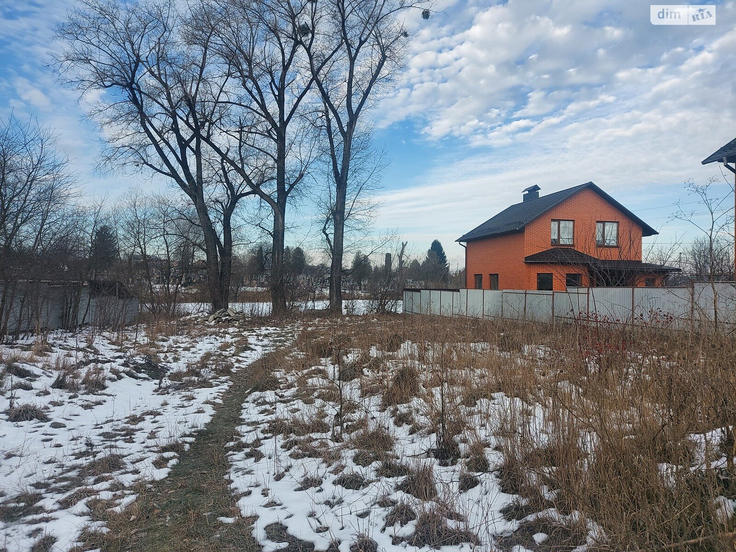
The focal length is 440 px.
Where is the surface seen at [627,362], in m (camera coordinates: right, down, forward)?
(2.91, 0.96, 4.93)

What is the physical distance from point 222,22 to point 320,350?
49.9ft

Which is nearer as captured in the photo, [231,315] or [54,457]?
[54,457]

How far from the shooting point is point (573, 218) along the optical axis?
24.4m

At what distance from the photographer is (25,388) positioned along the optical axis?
6.07m

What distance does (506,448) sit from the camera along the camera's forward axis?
386cm

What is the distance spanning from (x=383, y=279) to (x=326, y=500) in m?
19.3

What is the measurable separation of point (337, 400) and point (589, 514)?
388 centimetres

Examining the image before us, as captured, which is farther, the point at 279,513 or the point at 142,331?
the point at 142,331

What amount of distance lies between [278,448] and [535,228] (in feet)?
72.5

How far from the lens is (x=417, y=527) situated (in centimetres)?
316

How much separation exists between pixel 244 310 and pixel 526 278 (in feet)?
48.6

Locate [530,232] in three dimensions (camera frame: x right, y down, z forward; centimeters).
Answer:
(882, -236, 2394)

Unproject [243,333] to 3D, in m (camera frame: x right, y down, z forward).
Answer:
(-4.35, 2.00, 15.40)

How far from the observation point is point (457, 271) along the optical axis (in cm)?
4878

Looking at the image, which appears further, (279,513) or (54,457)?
(54,457)

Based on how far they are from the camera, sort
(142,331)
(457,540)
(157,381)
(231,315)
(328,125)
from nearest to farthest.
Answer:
(457,540)
(157,381)
(142,331)
(231,315)
(328,125)

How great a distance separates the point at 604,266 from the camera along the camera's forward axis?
17.2 meters

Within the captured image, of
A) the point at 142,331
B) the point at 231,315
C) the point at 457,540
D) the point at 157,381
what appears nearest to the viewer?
the point at 457,540

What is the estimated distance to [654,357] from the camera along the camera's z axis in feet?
15.5

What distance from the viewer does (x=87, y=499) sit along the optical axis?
143 inches

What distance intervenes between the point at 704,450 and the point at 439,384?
3.08m

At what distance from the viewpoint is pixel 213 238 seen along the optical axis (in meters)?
19.9
